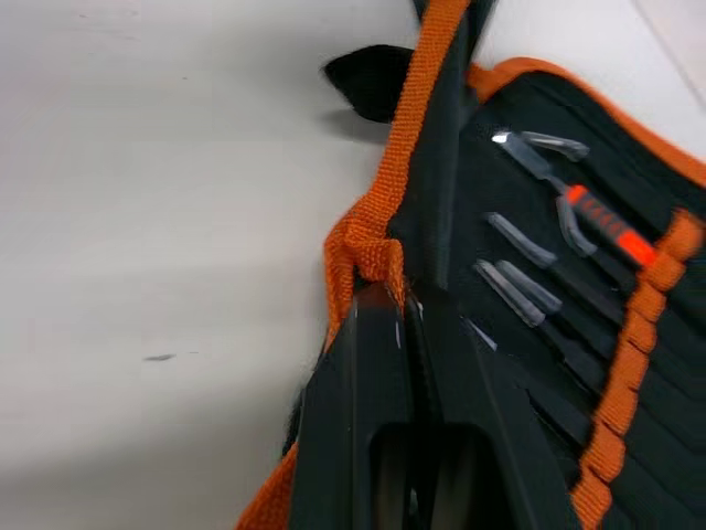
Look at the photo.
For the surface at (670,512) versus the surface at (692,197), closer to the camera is the surface at (670,512).
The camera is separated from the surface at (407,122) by 11.9 cm.
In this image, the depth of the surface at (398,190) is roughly 11.7 cm.
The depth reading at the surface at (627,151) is 17.7 cm.
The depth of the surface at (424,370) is 6.4 cm.
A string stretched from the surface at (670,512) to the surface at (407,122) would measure 12.3 cm.
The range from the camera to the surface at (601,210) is 16.0 cm.
